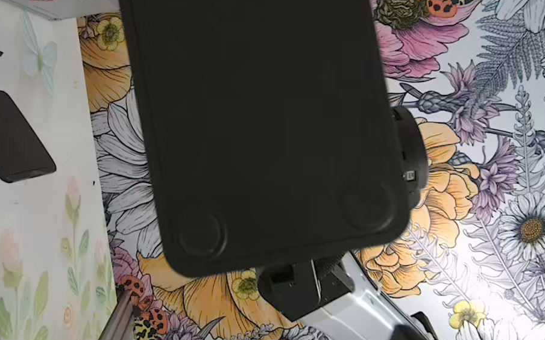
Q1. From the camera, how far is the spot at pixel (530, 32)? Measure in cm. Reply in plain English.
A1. About 82.7 centimetres from the camera.

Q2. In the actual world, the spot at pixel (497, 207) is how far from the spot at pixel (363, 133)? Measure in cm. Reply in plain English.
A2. About 86.3 centimetres.

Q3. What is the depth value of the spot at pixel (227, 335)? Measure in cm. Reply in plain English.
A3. 86.9 centimetres from the camera.

